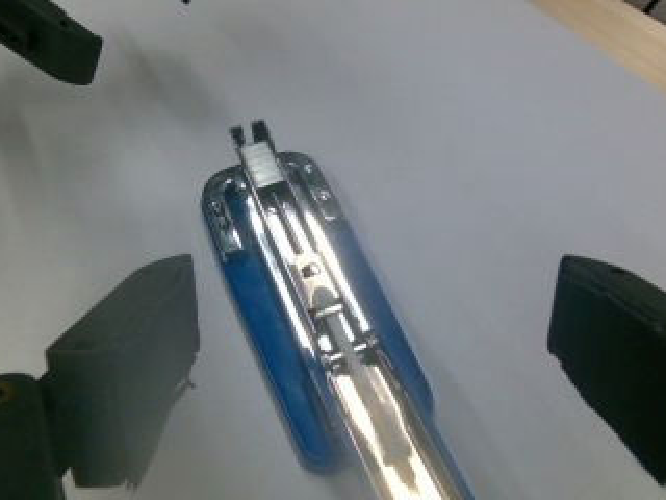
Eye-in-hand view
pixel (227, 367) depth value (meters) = 0.168
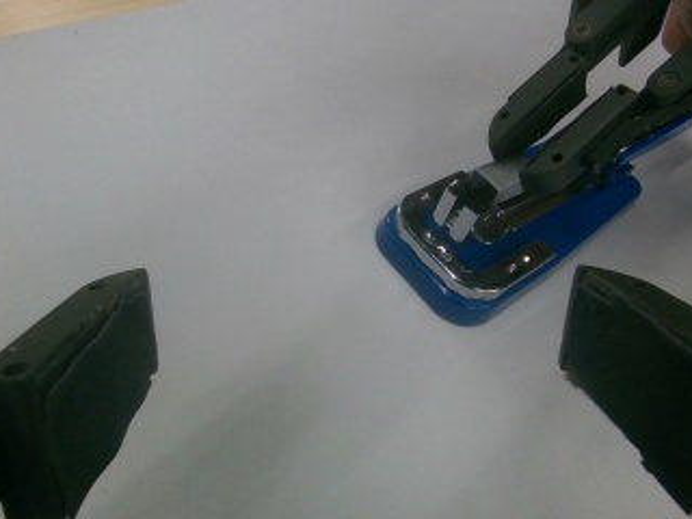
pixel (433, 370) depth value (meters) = 0.166
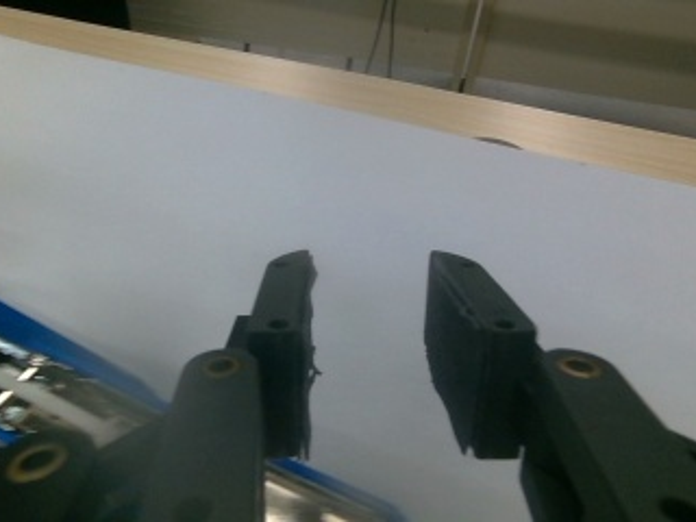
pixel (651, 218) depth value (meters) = 0.238
